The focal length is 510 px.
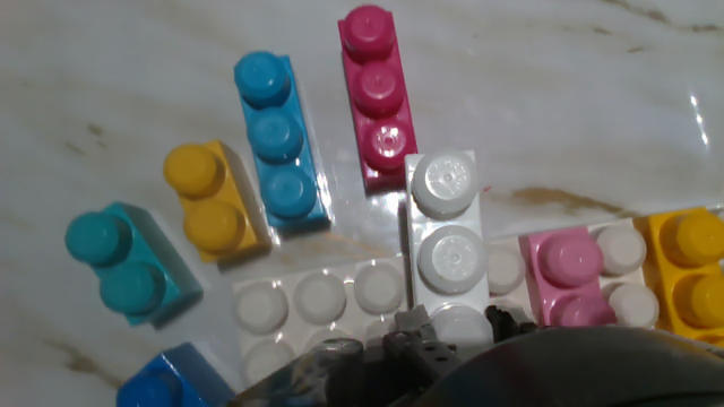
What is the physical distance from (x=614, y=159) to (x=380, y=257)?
155mm

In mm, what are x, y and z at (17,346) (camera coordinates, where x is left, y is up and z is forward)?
(207, -82, 300)

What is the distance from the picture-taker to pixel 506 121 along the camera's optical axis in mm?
317

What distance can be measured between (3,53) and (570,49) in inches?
14.05

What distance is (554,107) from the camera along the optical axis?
0.318 meters

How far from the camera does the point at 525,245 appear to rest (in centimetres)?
27.8

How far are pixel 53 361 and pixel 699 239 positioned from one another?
35.8 centimetres

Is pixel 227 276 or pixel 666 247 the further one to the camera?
pixel 227 276

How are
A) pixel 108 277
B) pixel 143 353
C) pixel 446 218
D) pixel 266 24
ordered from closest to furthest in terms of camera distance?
pixel 446 218
pixel 108 277
pixel 143 353
pixel 266 24

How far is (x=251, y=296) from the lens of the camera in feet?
0.867

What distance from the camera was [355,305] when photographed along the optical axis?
27.9 centimetres

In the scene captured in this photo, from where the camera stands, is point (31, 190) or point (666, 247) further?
point (31, 190)

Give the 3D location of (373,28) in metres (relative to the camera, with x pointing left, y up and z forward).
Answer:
(-0.002, 0.092, 0.264)

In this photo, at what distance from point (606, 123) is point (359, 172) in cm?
15.5

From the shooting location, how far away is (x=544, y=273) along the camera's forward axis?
26.5 centimetres

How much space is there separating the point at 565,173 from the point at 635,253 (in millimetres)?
65

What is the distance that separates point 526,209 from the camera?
310 millimetres

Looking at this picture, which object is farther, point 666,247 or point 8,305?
point 8,305

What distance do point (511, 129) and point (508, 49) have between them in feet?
0.169

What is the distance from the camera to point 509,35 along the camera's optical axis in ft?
1.061

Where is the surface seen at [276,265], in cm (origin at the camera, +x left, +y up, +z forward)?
(5.6, -3.5, 30.7)

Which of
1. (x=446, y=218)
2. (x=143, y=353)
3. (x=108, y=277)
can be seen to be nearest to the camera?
(x=446, y=218)

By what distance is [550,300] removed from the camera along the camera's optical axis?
26.6 centimetres
